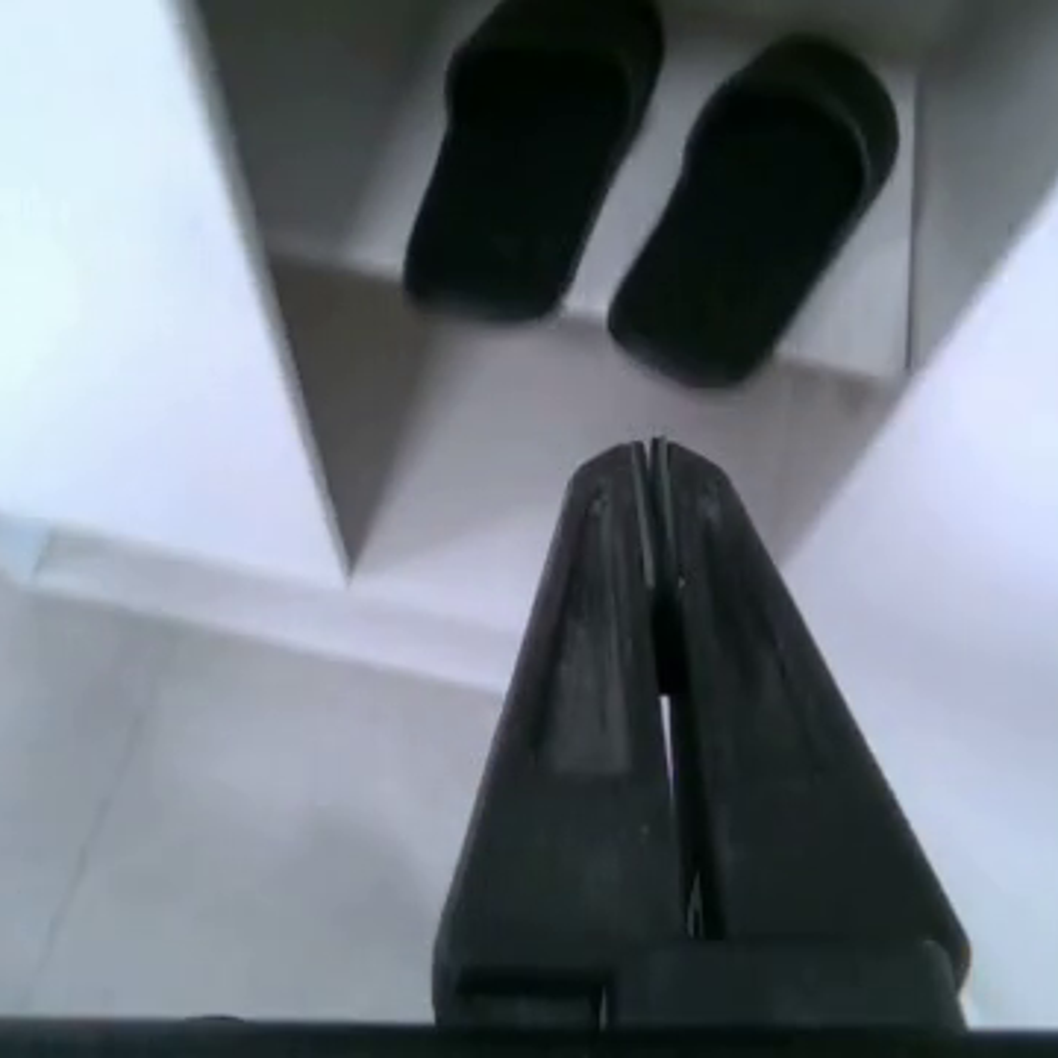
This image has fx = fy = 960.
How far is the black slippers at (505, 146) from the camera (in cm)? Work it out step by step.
True span ≈ 9.3 cm
Endpoints: (445, 132), (616, 173)
Span in pixels = √((616 - 445)² + (173 - 132)²) = 176 px
Distance = focal length × true span / span in pixels = 960 × 9.3 / 176 = 50.7 cm
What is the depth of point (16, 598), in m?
0.84
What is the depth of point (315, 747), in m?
0.80
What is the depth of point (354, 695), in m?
0.82
